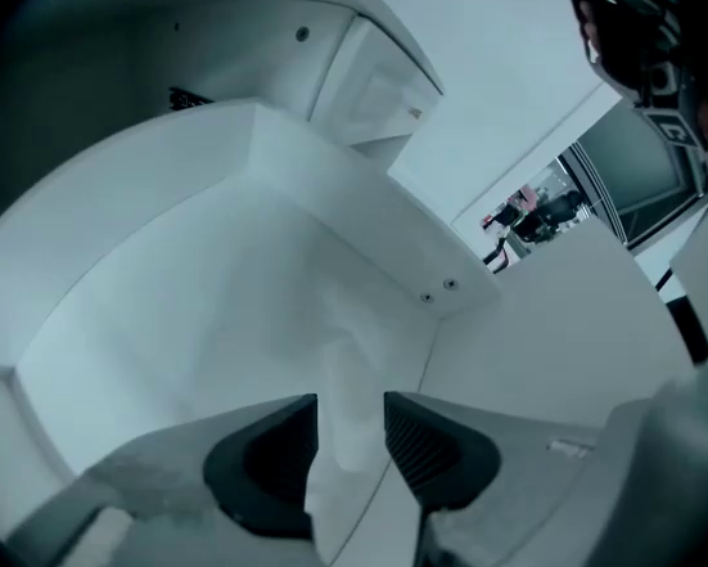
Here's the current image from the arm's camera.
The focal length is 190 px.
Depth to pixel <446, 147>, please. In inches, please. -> 28.6 inches
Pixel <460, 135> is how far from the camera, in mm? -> 667 millimetres
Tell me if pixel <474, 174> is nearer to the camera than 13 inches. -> No
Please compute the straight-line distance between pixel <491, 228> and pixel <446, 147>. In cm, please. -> 44.8 centimetres
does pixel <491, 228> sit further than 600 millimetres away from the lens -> Yes
